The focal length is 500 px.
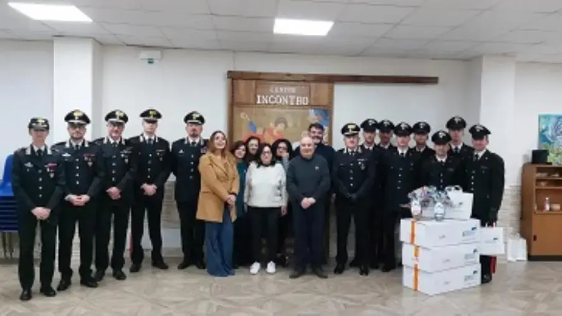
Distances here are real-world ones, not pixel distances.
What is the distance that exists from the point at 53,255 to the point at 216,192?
160 centimetres

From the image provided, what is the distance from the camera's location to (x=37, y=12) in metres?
4.88

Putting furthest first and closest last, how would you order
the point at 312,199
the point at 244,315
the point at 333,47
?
the point at 333,47, the point at 312,199, the point at 244,315

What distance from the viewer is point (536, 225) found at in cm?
654

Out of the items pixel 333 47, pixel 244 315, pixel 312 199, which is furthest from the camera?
pixel 333 47

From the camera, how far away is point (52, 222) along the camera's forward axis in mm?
4363

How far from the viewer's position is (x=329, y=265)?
234 inches

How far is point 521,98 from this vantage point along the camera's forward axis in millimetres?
6934

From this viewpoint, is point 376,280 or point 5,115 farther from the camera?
point 5,115

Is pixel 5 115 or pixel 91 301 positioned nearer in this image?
pixel 91 301

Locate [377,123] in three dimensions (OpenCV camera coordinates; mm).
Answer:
(1189, -420, 6113)

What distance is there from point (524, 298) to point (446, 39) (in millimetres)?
2849

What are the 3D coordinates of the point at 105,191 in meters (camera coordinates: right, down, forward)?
(-1.71, 0.33, 4.86)

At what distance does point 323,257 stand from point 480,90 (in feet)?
10.0

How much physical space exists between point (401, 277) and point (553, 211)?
2.64 m

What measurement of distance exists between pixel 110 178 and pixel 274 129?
2386mm

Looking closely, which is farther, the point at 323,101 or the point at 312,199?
the point at 323,101

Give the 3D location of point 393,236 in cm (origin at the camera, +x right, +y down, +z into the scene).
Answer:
(127, 89, 564)

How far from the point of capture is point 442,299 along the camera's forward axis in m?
4.66

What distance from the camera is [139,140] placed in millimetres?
5438

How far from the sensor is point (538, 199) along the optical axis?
22.1ft

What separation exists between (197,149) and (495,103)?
3.85 metres

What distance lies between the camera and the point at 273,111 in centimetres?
659
